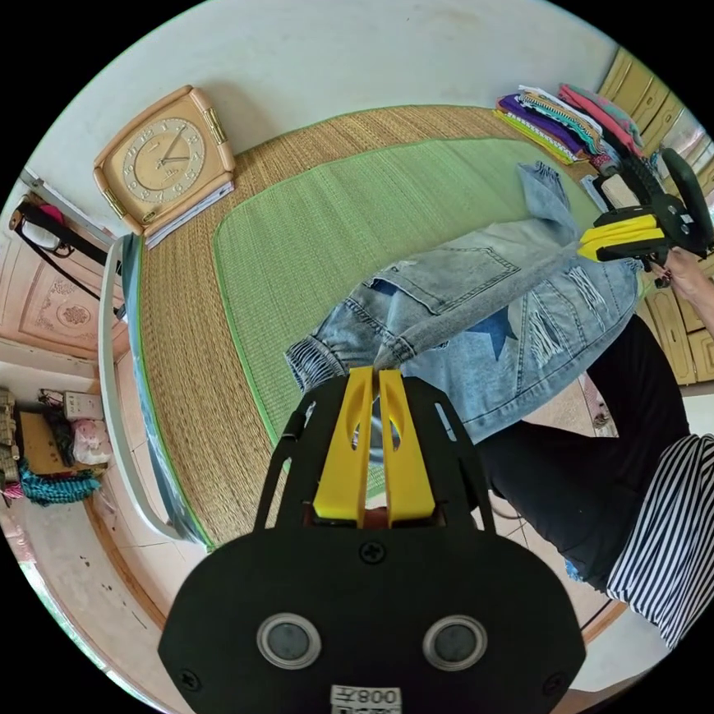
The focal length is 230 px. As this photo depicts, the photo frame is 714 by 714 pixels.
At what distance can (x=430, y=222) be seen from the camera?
0.437m

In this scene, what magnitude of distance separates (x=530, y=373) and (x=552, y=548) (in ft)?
4.753

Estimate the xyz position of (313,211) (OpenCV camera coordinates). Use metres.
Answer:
(-0.104, -0.336, 0.475)

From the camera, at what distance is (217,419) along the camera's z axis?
40.1 cm

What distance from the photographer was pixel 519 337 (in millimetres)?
375

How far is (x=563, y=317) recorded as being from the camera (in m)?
0.376

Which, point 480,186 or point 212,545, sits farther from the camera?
point 480,186

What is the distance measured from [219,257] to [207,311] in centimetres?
13.8

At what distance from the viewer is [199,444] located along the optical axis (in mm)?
393

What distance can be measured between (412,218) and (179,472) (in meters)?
0.749

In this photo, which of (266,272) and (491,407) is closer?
(491,407)

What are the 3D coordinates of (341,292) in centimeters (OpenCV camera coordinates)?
(-2.9, -11.8, 41.9)

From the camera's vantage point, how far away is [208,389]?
41.5 cm

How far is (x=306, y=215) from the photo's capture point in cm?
47.5

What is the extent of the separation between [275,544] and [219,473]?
45.7 cm

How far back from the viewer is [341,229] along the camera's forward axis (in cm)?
45.5

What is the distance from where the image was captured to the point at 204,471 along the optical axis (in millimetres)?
381

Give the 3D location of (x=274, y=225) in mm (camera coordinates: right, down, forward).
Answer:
(-193, -307, 478)

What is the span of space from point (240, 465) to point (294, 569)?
0.428 meters

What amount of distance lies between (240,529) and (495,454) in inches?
20.91
